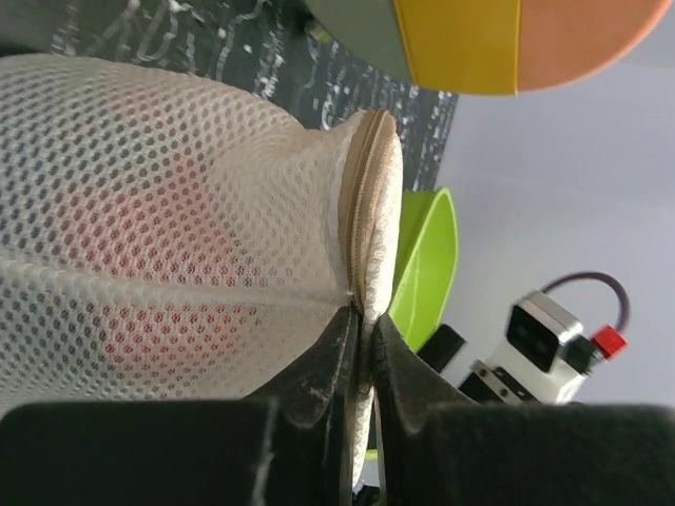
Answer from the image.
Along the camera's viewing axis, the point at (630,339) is 72.0 cm out.
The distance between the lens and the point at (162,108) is 16.6 cm.
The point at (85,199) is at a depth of 15.0 cm.
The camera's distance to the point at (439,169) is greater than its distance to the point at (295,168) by 67.4 cm.
